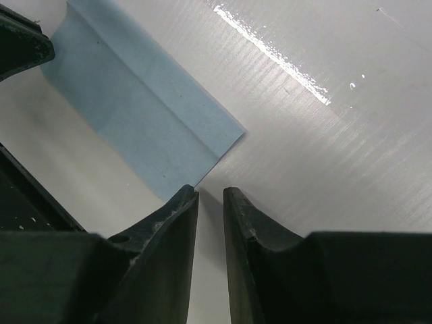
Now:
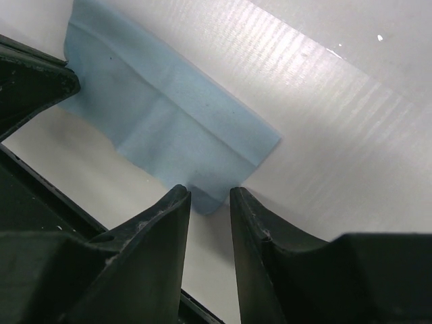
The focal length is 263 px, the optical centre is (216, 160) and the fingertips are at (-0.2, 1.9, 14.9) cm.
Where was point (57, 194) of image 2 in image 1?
[36, 185]
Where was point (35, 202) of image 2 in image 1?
[12, 192]
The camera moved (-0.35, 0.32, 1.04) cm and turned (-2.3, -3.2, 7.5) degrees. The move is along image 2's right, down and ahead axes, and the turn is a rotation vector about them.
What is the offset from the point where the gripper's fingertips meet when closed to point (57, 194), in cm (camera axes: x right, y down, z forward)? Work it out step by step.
In image 1: (36, 185)
Lens distortion: small
With the camera's turn undone = (36, 185) rotated by (2.3, 3.2, -7.5) degrees = (61, 195)
Parallax in x = 61 - 57 = 4 px, too small to triangulate
Estimated depth: about 19.1 cm
Right of the camera: about -11.7 cm
Down from the camera: about 2.5 cm
From the fingertips = (right, down, depth) - fingertips = (-11.7, 2.5, 19.1) - (-0.2, 1.9, 14.9) = (-11.5, 0.6, 4.2) cm
Between the fingers? no
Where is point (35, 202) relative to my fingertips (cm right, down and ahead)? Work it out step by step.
In image 1: (12, 192)
Lens distortion: small
With the camera's turn undone = (12, 192) rotated by (2.3, 3.2, -7.5) degrees = (41, 204)
Parallax in x = 41 - 35 = 6 px, too small to triangulate
Estimated depth: about 19.7 cm
Right of the camera: about -13.8 cm
Down from the camera: about 3.3 cm
From the fingertips = (right, down, depth) - fingertips = (-13.8, 3.3, 19.7) - (-0.2, 1.9, 14.9) = (-13.6, 1.4, 4.8) cm
Between the fingers? no
